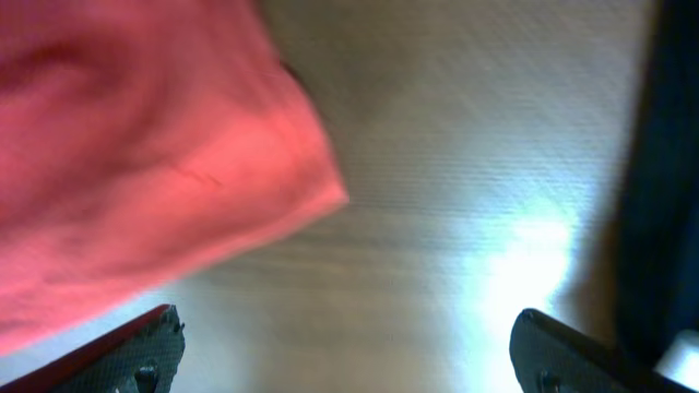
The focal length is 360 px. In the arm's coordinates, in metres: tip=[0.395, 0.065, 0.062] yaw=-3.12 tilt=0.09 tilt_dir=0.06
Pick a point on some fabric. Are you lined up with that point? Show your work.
Fabric: pixel (168, 167)
Spot straight below the gripper: (362, 206)
Offset right in the picture ≈ -0.089 m
Offset up in the picture ≈ 0.015 m
Picture right, in the arm's axes = (cos(yaw), sin(yaw)) = (cos(-3.12), sin(-3.12)) = (-1.000, -0.022)
Picture up, in the arm's axes = (-sin(yaw), cos(yaw)) = (0.022, -1.000)
Move = offset right · picture right + offset up · picture up = -0.089 · (-1.000, -0.022) + 0.015 · (0.022, -1.000) = (0.089, -0.013) m
New position = tip + move = (0.395, 0.065) + (0.089, -0.013) = (0.484, 0.052) m
Distance to move = √(0.089² + (-0.013)²) = 0.090 m
Lined up (within 0.02 m)? 0.090 ≥ 0.02, so no
